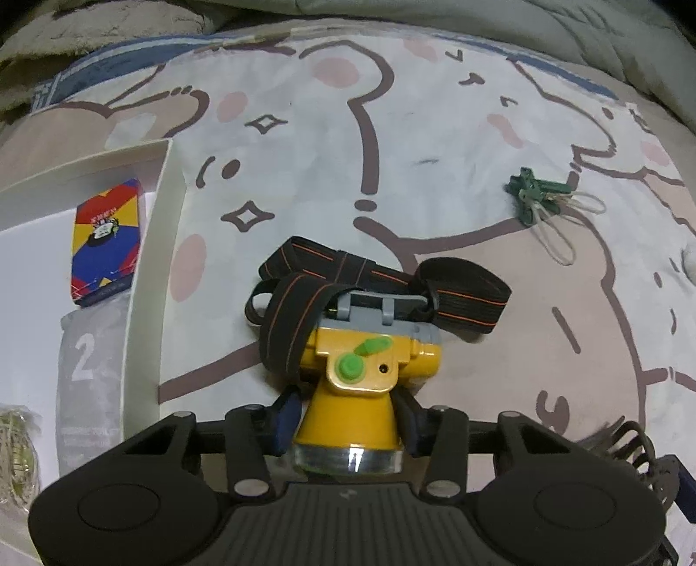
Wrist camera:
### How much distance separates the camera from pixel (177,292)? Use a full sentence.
Pixel (177,292) sits 0.188 m from the camera.

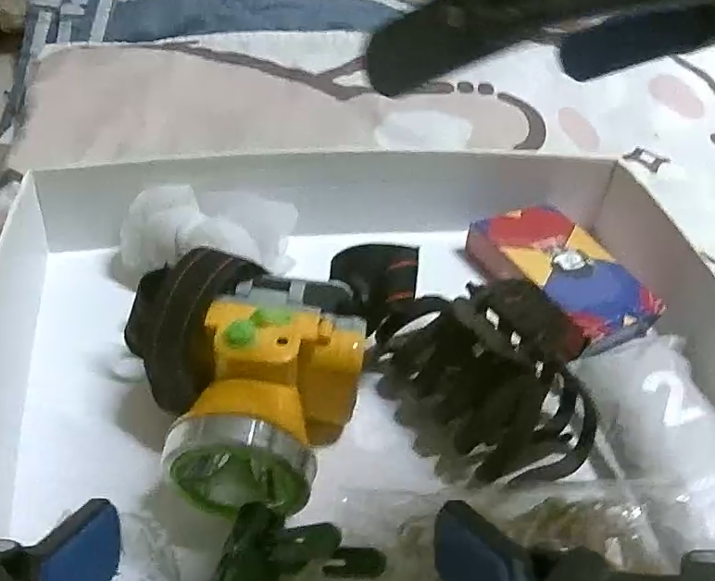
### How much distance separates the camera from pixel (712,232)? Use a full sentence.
Pixel (712,232) sits 0.399 m from the camera.

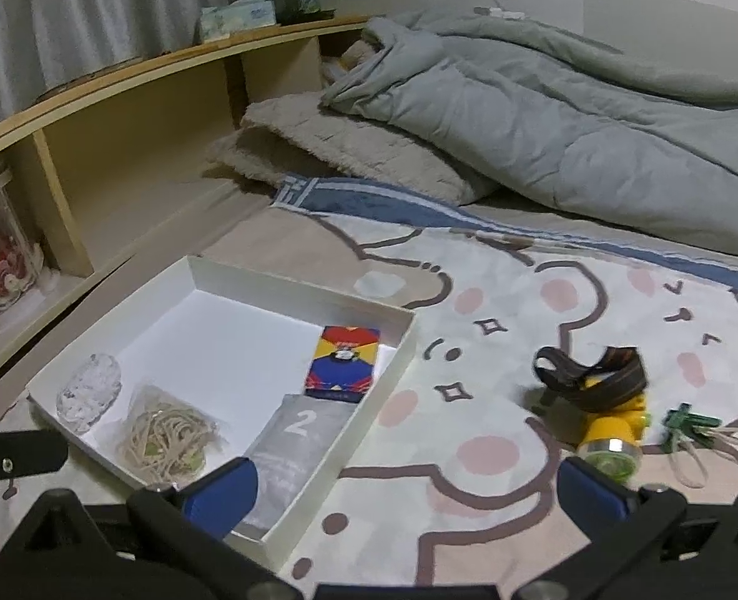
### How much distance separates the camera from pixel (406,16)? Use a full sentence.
Pixel (406,16) sits 0.915 m from the camera.

